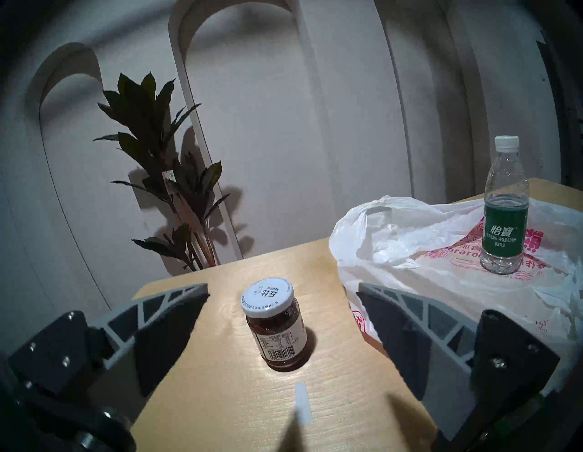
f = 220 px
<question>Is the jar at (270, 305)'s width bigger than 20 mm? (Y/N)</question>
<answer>Y</answer>
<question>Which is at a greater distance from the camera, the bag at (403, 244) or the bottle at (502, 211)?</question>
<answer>the bag</answer>
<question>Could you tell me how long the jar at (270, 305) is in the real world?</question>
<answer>approximately 96 mm</answer>
